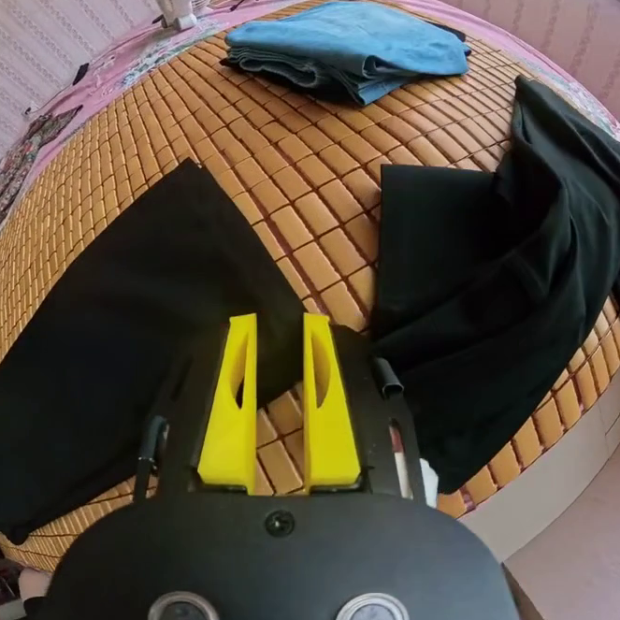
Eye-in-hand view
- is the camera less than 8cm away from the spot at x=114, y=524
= yes
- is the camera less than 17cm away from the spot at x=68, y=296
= no
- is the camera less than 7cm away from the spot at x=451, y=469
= no
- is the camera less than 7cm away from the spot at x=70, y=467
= no
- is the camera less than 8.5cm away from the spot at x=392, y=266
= no
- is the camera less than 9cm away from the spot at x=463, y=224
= no
